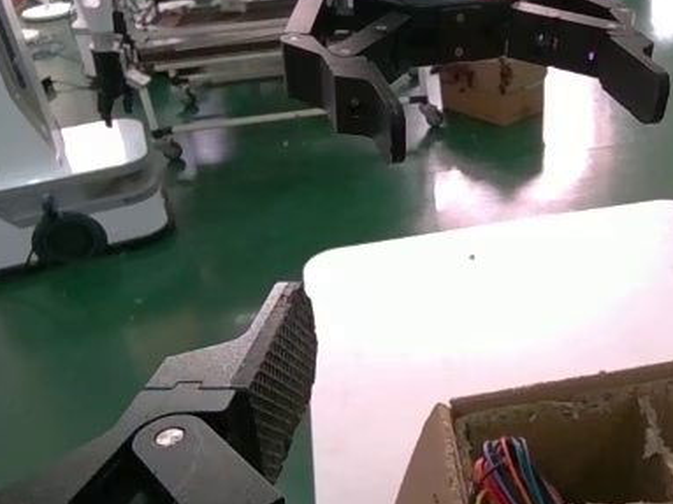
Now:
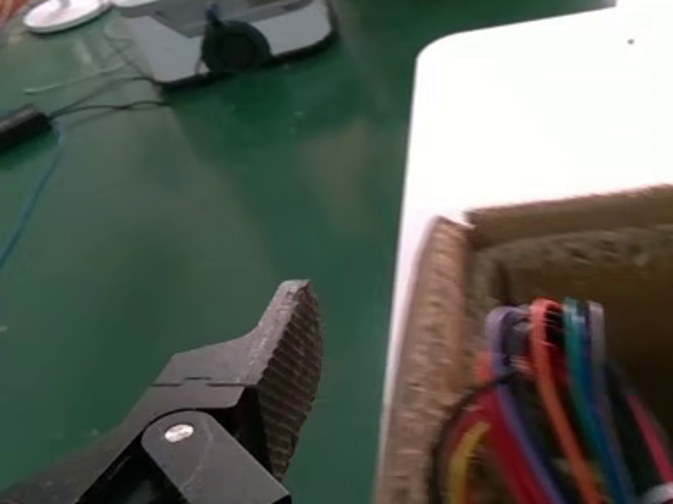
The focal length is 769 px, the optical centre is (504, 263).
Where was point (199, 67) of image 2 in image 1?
[30, 256]
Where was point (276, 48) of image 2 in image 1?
[113, 237]
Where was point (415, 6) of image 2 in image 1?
[251, 198]
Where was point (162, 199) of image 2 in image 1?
out of view
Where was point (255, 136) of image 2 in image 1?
[89, 323]
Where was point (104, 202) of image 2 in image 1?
out of view
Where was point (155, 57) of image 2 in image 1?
out of view
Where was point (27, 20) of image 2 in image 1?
out of view
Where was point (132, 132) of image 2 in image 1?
out of view
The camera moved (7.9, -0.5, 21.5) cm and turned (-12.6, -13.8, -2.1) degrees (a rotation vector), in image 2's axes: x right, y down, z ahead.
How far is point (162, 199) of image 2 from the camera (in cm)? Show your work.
Same point in image 1: out of view, so can't triangulate
Depth by eye ≈ 209.8 cm
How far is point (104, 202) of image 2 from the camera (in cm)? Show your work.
Same point in image 1: out of view, so can't triangulate
Depth by eye ≈ 212.2 cm
